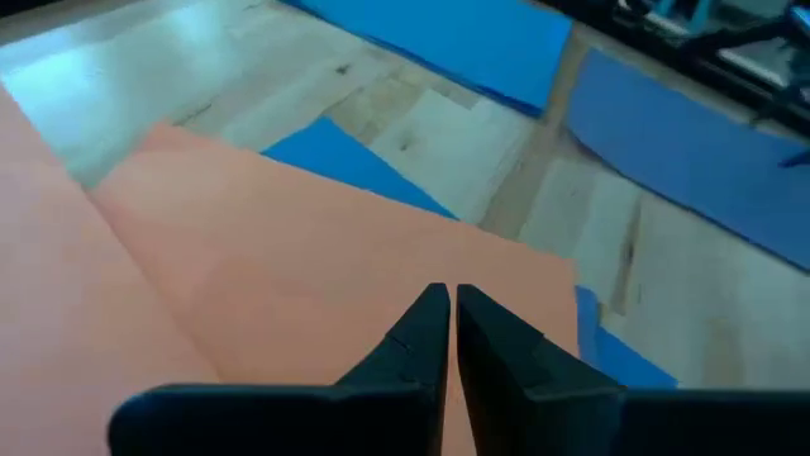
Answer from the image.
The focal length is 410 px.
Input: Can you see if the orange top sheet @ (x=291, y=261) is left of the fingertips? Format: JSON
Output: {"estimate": true}
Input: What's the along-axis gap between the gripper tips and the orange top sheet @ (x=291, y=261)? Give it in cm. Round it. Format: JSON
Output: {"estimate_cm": 13}
